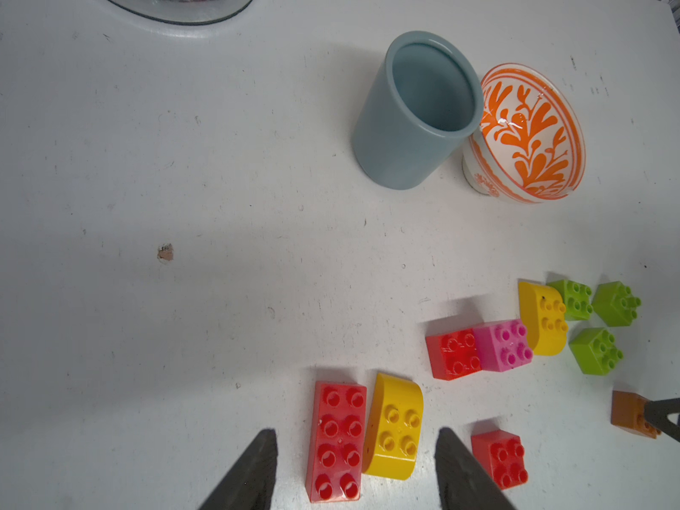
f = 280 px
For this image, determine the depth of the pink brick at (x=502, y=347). The camera is 212 mm from the pink brick at (x=502, y=347).
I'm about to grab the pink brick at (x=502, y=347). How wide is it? That'd be about 37 mm.
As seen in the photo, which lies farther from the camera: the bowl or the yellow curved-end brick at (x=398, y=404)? I think the bowl.
